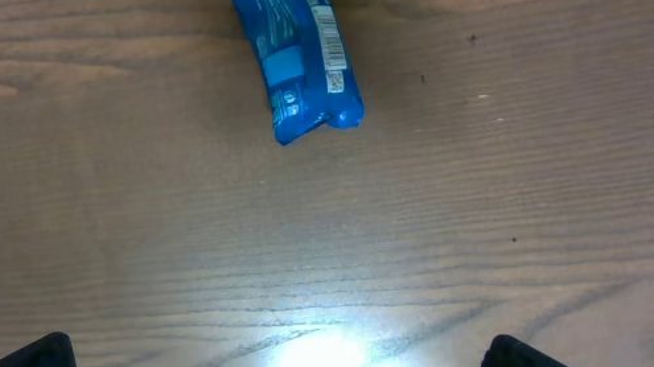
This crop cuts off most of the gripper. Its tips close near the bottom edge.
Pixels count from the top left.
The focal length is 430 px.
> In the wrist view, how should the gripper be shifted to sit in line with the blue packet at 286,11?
0.006 meters right; 0.066 meters up
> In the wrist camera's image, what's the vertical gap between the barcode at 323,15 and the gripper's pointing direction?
0.064 meters up
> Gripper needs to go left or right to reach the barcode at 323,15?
Right
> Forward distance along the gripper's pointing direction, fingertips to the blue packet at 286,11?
0.186 meters
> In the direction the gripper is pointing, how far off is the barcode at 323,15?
0.184 meters
